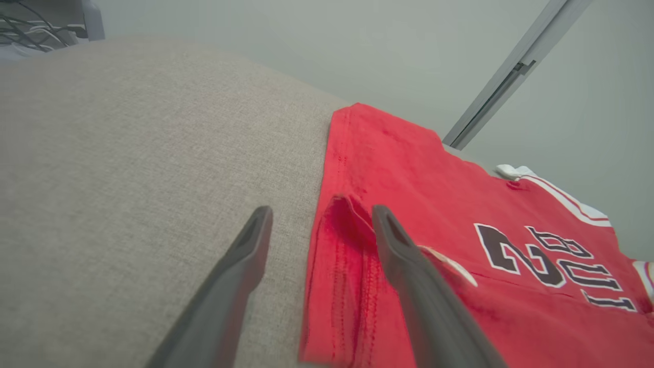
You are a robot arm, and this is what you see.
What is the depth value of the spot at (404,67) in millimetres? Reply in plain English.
Looks like 580 mm.
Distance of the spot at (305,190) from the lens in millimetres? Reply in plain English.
Around 180 mm.
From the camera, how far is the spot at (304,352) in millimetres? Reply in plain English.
Somewhere near 110 mm.
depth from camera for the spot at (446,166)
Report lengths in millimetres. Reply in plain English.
It's 272 mm away.
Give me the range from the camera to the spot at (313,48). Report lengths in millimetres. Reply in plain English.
That's 578 mm.
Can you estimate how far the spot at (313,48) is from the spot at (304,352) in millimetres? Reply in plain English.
My estimate is 624 mm.
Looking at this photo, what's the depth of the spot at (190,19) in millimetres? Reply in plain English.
Around 568 mm.
